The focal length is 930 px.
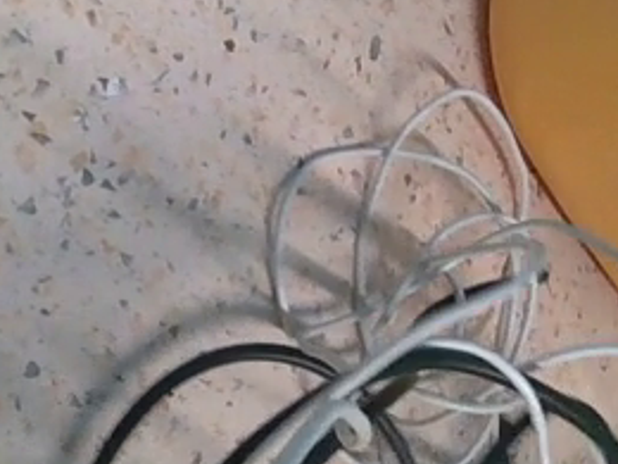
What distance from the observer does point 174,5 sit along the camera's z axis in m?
0.161

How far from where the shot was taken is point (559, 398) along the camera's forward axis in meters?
0.253

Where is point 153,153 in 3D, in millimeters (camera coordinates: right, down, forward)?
(-27, -13, 158)

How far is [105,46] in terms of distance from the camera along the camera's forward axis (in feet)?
0.494

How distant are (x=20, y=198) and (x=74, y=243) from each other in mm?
12

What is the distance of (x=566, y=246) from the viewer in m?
0.259

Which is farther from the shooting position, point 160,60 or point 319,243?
point 319,243

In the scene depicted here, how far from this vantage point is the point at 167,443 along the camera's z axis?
0.526 feet

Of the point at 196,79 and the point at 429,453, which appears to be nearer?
the point at 196,79

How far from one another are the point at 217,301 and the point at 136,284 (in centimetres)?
1.9

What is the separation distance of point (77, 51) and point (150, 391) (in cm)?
5.8

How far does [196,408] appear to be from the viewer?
0.541 ft

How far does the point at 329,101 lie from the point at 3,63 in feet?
0.240

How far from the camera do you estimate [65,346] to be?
0.145 m

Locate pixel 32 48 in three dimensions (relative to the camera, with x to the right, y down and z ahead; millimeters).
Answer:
(-43, -29, 140)

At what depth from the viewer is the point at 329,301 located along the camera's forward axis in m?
0.191

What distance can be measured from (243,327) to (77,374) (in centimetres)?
3.7

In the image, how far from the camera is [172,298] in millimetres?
161

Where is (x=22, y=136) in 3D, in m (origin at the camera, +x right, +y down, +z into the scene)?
(-0.044, -0.015, 0.139)

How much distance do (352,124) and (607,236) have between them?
0.085 metres

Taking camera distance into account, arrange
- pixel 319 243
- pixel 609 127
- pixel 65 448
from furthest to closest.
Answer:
pixel 609 127, pixel 319 243, pixel 65 448

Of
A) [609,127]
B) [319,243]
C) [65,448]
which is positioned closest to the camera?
[65,448]
